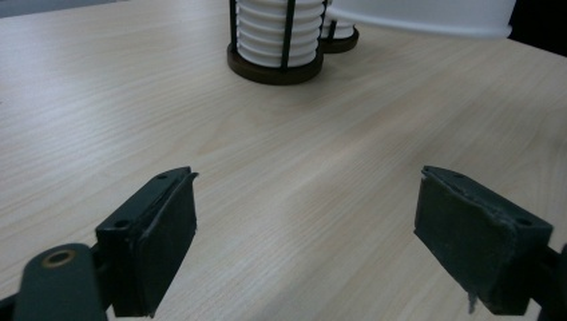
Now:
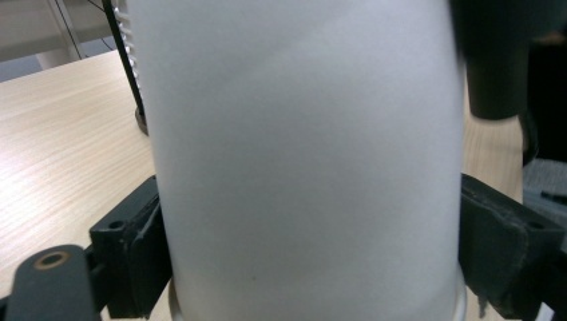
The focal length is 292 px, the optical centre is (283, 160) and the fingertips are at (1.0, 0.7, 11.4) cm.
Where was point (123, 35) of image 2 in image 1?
out of view
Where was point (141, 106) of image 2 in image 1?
[234, 42]
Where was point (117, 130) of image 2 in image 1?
[205, 64]
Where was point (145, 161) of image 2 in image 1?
[231, 97]
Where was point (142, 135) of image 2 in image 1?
[231, 72]
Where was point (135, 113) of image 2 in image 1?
[227, 49]
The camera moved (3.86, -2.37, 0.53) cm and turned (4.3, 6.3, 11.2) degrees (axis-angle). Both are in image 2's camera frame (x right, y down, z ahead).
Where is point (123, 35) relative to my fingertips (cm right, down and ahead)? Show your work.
In image 1: out of view, so can't triangulate
Depth by eye ~ 25.0 cm
Right of the camera ~ -13.9 cm
Down from the camera ~ -10.9 cm
From the fingertips = (right, down, depth) - fingertips = (-13.9, -10.9, 25.0) - (1.0, 0.7, 11.4) = (-14.9, -11.6, 13.6) cm
Would closing now pinch that exact spot? no
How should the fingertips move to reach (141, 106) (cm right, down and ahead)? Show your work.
In image 1: (234, 42)
Lens distortion: small
With the camera's turn undone = (234, 42) rotated by (-4.3, -6.3, -11.2) degrees = (182, 78)
Shift in x = 182 - 141 = 41 px
Pixels from centre = 182 - 283 = -101 px
Depth = (focal length * move right - pixels from centre * move ahead) / shift = (292 * 3.86 - (-101) * 0.53) / 41 = (1127.12 - (-53.53)) / 41 = 1180.65 / 41 = 28.8 cm
Right of the camera ~ -14.2 cm
Down from the camera ~ -5.4 cm
From the fingertips = (right, down, depth) - fingertips = (-14.2, -5.4, 28.8) - (1.0, 0.7, 11.4) = (-15.2, -6.1, 17.4) cm
Would closing now pinch that exact spot? no
